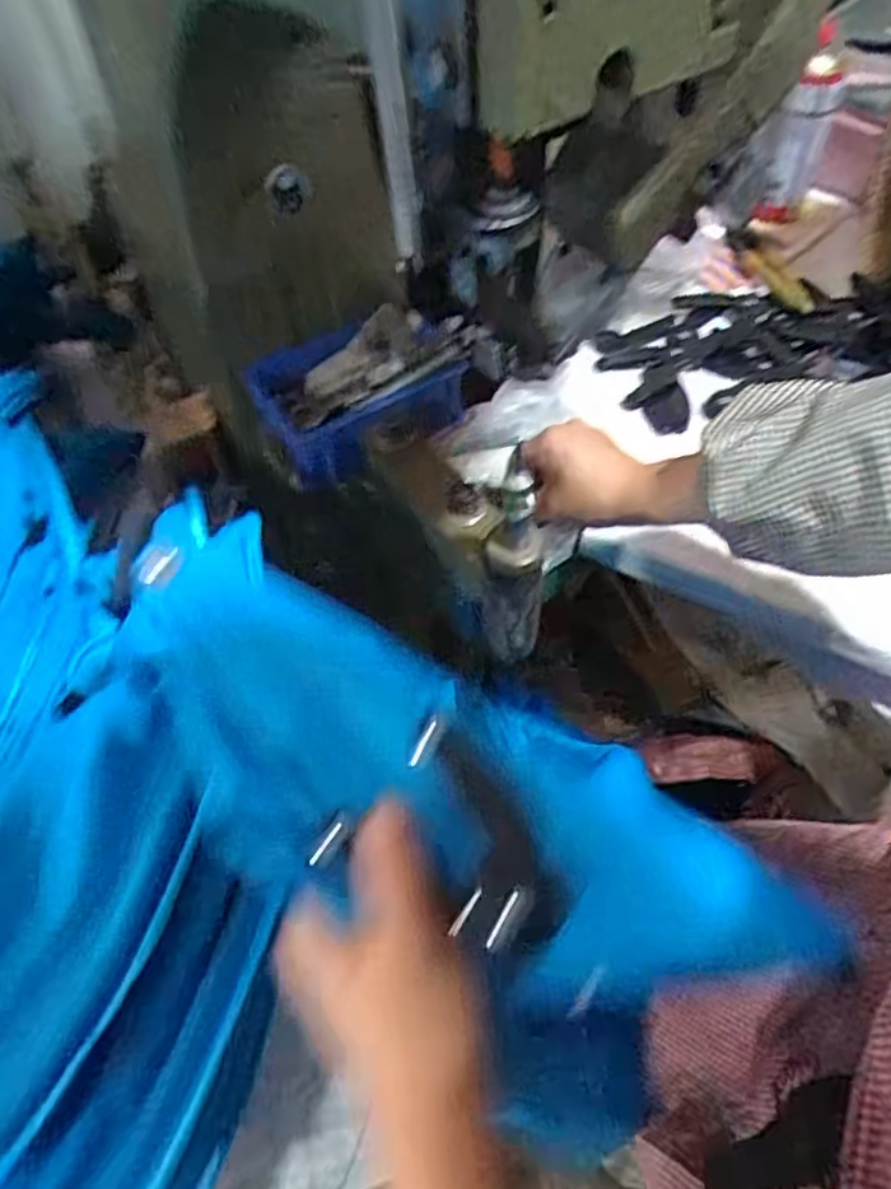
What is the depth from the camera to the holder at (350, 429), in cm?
58.6
